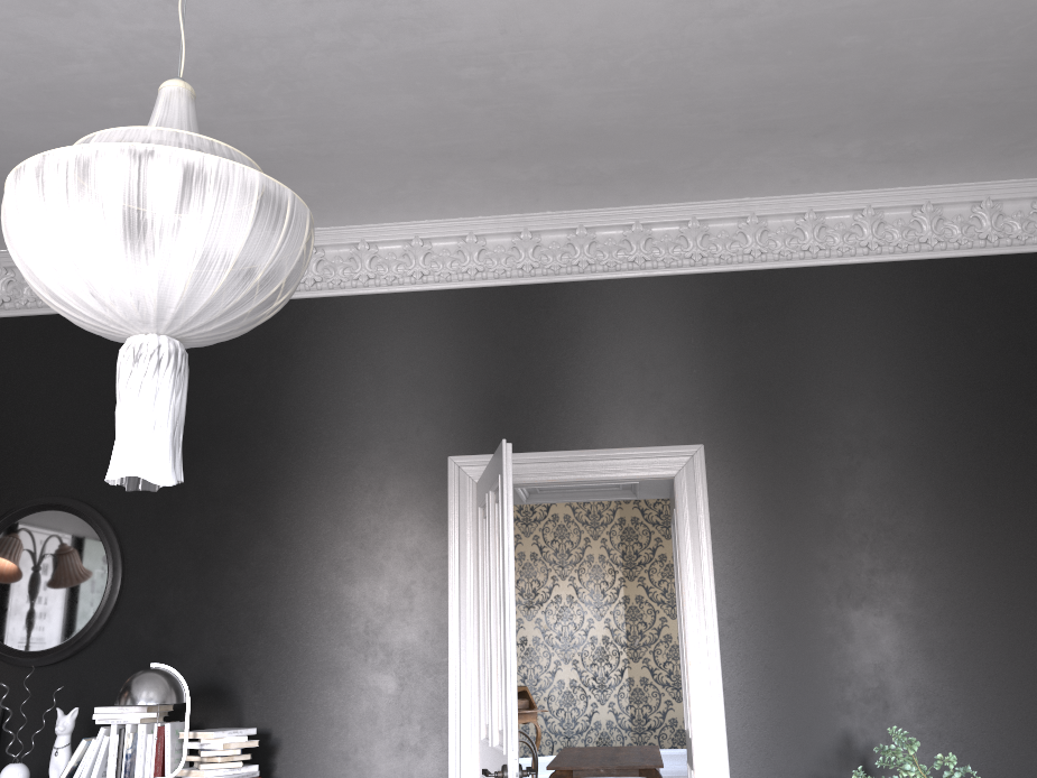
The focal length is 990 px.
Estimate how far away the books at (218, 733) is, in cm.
492.8
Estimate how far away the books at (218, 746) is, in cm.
493.1
